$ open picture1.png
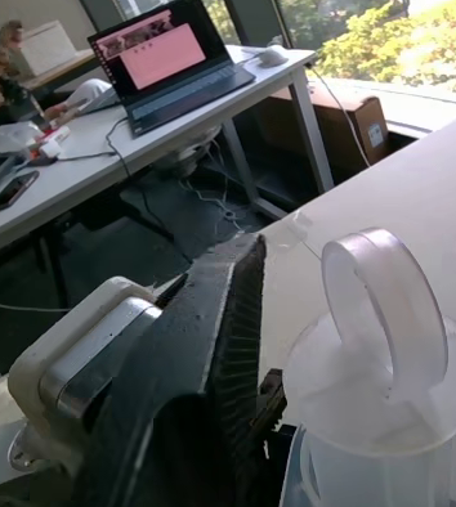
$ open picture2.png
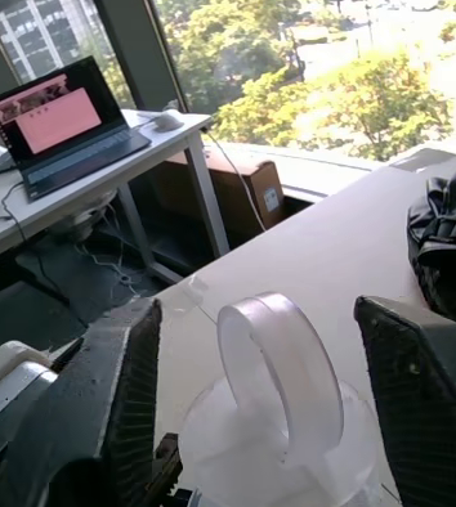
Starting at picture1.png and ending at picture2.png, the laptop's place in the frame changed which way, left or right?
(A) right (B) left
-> B
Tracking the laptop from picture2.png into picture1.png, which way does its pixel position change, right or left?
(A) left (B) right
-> B
